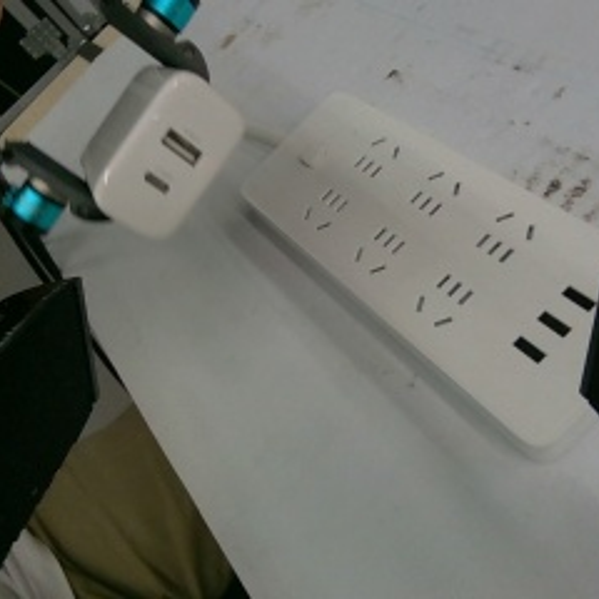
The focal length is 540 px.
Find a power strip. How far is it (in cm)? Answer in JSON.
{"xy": [470, 263], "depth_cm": 23.8}
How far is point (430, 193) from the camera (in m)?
0.26
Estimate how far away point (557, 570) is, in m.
0.20
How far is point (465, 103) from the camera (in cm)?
31.2
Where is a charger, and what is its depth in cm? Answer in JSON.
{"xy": [168, 133], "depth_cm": 15.5}
